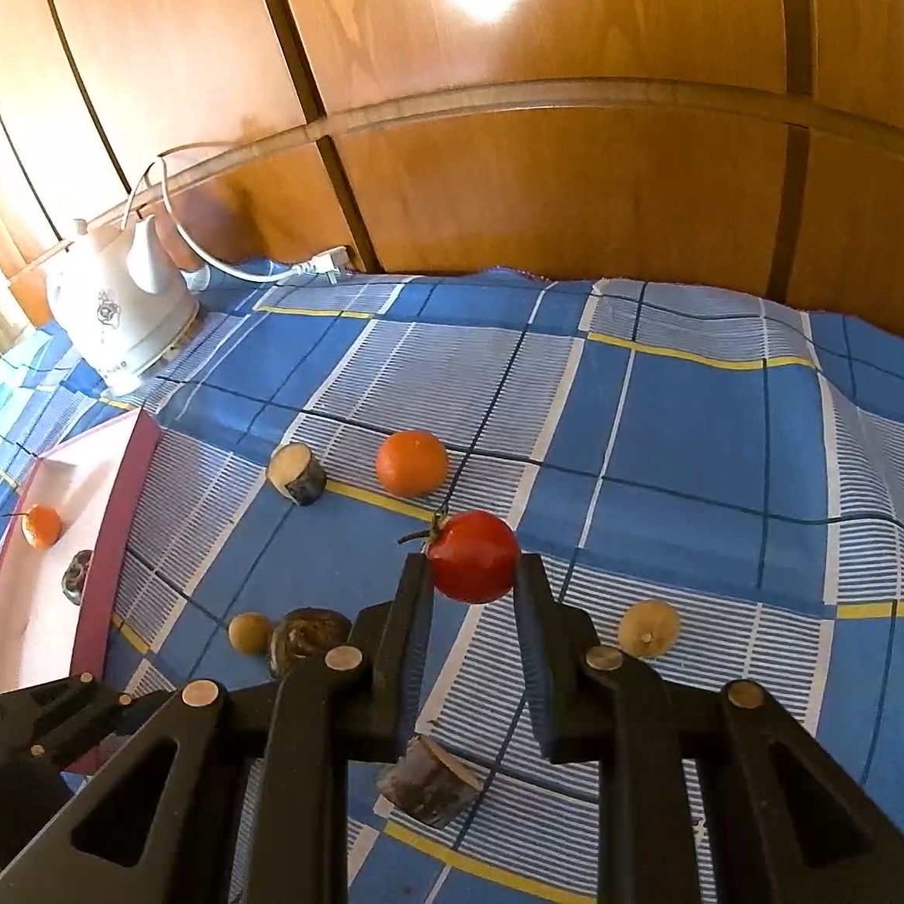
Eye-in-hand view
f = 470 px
Comparing closeness to the camera, which of these claims is accurate: the kettle is nearer or the small orange fruit @ <411, 460> is nearer? -> the small orange fruit is nearer
If paint floods the photo upward from the bottom, does the kettle stay clear of it longer than the small tan fruit @ <651, 624>? -> yes
Were the wrist camera rolled upside down about its lens axis, would the red tomato @ <475, 550> show up to the left or right of the small tan fruit @ <651, 624>? -> right
After a quarter turn clockwise of the image, which of the small orange fruit @ <411, 460> or the kettle lies closer to the left edge? -> the small orange fruit
If the small orange fruit @ <411, 460> were turned to face toward the kettle, which way would it face in the image, left or right? -> left
If a photographer sorted just the kettle and the red tomato @ <475, 550> into near and far layers, would the kettle go in the background or the foreground? -> the background
